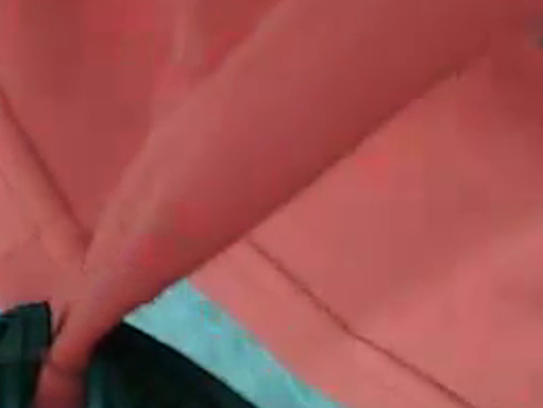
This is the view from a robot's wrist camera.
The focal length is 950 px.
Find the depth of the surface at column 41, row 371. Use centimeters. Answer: Approximately 12cm.
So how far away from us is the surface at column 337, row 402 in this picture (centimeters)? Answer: Approximately 19cm.
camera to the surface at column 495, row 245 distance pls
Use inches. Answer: Approximately 7in.
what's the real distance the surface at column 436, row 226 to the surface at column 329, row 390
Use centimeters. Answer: Approximately 4cm.
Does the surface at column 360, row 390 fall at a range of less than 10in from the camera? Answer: Yep.
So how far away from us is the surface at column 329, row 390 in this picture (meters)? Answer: Approximately 0.19m.
